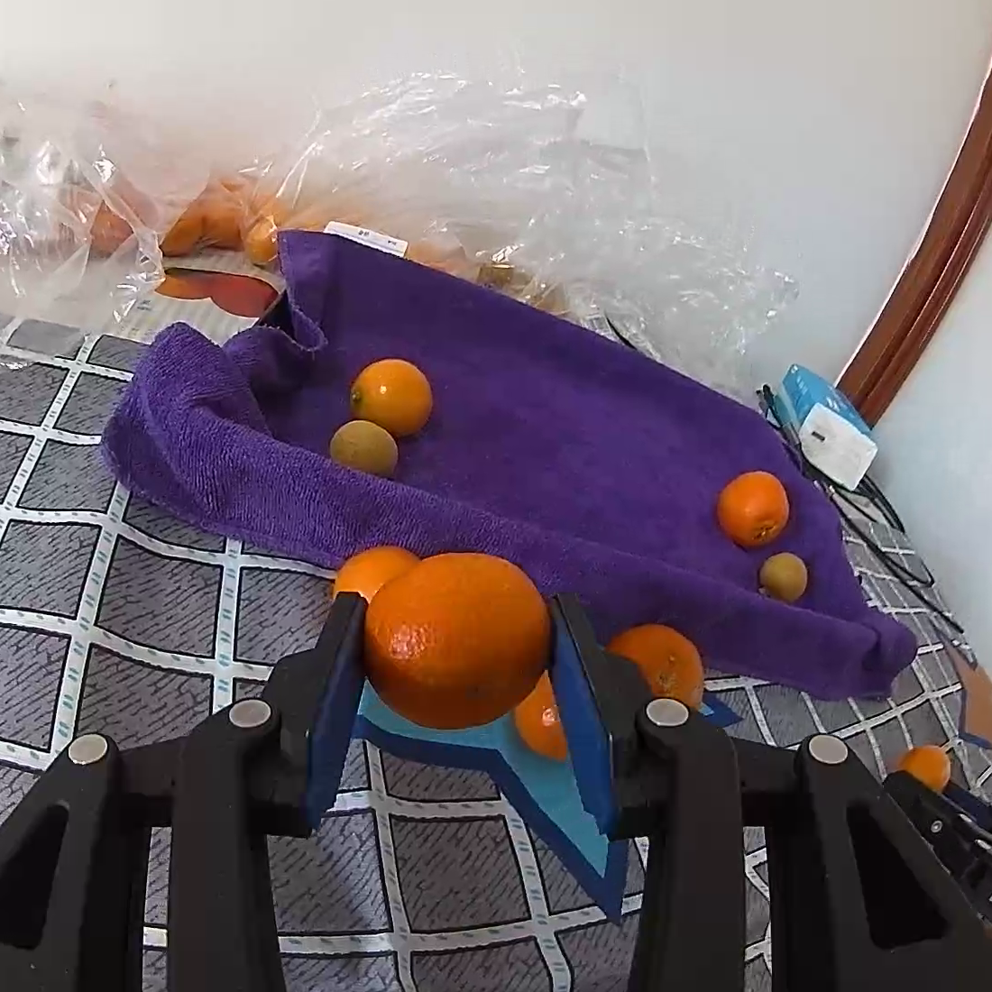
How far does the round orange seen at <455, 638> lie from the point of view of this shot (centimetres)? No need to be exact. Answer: 10 centimetres
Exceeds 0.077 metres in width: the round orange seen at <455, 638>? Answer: No
